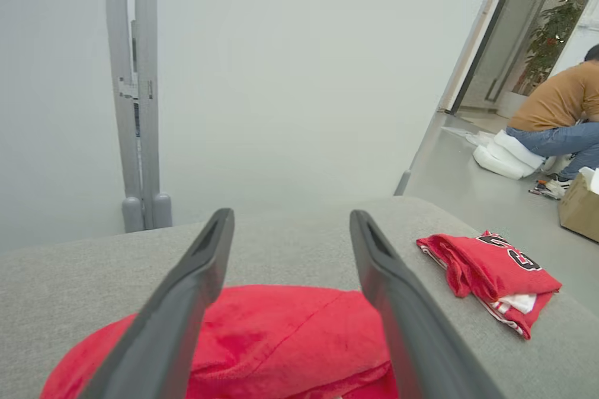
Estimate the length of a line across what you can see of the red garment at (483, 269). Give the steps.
True span ≈ 18.8 cm
Opposite edges: (430, 236), (543, 306)
Span in the image = √((543 - 430)² + (306 - 236)²) = 133 px
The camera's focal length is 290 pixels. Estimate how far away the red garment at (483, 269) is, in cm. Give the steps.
Depth = focal length · true span / span in the image = 290 · 18.8 / 133 = 41.0 cm
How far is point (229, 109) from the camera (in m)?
0.68
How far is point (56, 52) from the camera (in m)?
0.47
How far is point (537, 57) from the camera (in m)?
3.46
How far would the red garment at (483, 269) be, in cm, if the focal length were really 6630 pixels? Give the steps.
Depth = focal length · true span / span in the image = 6630 · 18.8 / 133 = 937.2 cm
